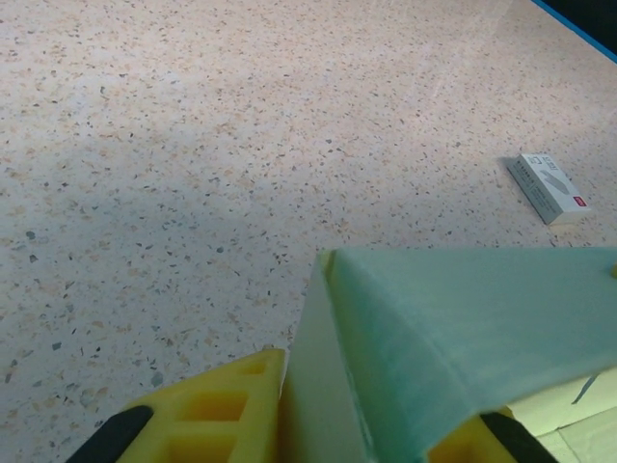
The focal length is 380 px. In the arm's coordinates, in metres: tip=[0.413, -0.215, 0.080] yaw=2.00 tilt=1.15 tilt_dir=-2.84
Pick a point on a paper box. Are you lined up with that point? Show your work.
Paper box: at (384, 361)
Where the gripper would land if it went straight down: (313, 368)
Offset right in the image ≈ 0.003 m
Offset up in the image ≈ -0.009 m
Image right, in the arm's axes = (cos(yaw), sin(yaw)) = (cos(2.00), sin(2.00)) = (-0.416, 0.909)
Image up, in the arm's axes = (-sin(yaw), cos(yaw)) = (-0.909, -0.416)
Move = offset right × image right + offset up × image up = 0.003 × (-0.416, 0.909) + (-0.009) × (-0.909, -0.416) = (0.007, 0.006) m
New position = tip + move = (0.413, -0.215) + (0.007, 0.006) = (0.420, -0.209) m
Length of the move = √(0.007² + 0.006²) = 0.009 m
Lined up (within 0.02 m)? 0.009 < 0.02, so yes
